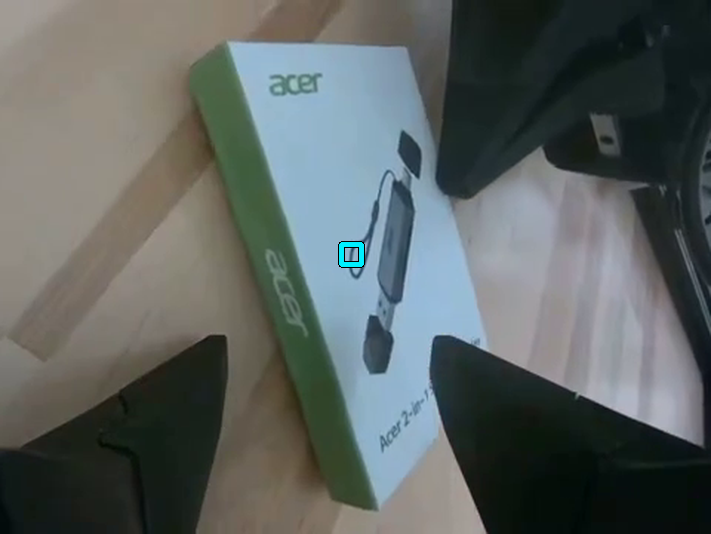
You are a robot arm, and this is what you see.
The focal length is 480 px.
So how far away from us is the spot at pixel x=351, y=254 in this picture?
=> About 115 millimetres
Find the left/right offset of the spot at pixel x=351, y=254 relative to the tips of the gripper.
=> 5 millimetres to the right
